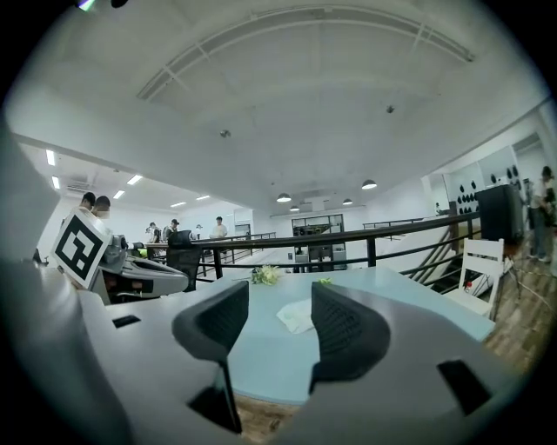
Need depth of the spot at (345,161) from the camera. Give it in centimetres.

407.8

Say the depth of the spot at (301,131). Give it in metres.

2.901

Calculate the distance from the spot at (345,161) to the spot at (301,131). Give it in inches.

82.6

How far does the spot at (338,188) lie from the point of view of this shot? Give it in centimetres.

581.2

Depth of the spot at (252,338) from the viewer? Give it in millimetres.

306

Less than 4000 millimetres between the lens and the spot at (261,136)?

yes

